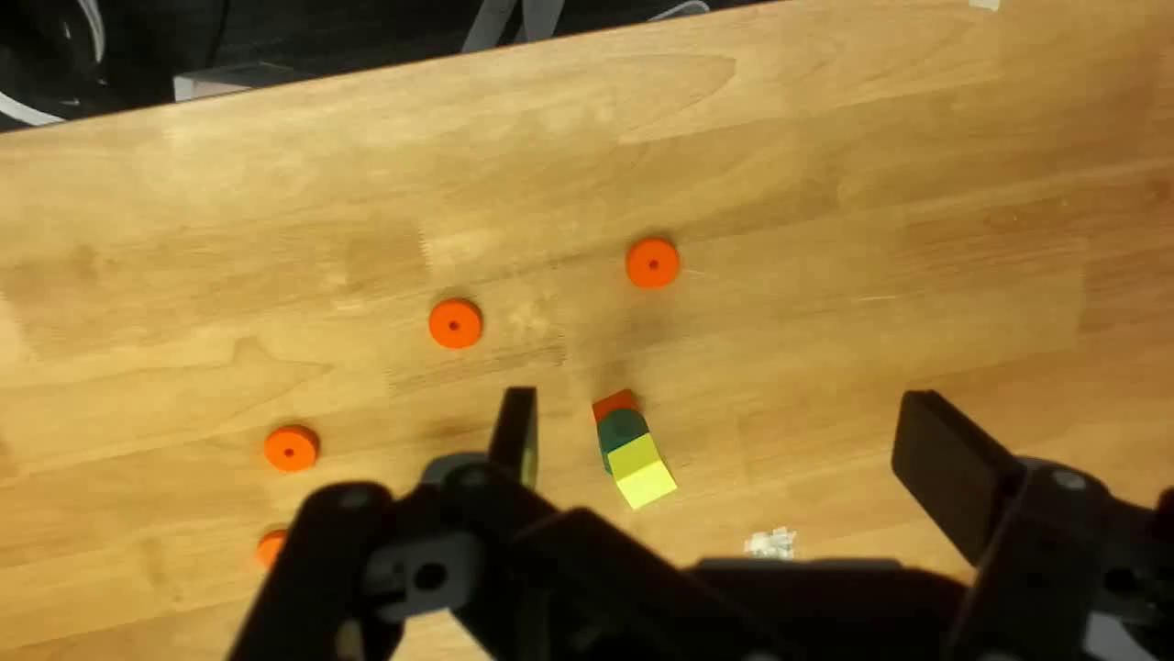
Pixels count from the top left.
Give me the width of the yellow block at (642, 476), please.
Measured across, the yellow block at (642, 476) comes to 3.3 cm.
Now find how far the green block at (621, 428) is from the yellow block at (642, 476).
A straight line from the yellow block at (642, 476) to the green block at (621, 428) would be 4.7 cm long.
